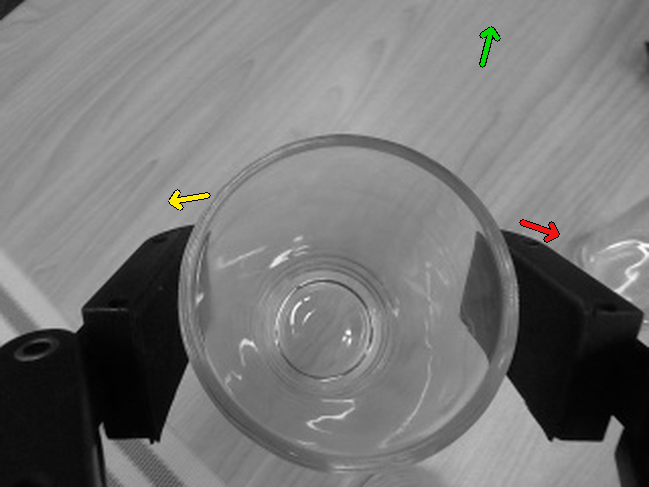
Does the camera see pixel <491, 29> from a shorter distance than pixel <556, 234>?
No

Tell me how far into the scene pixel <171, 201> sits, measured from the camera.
27.6 cm

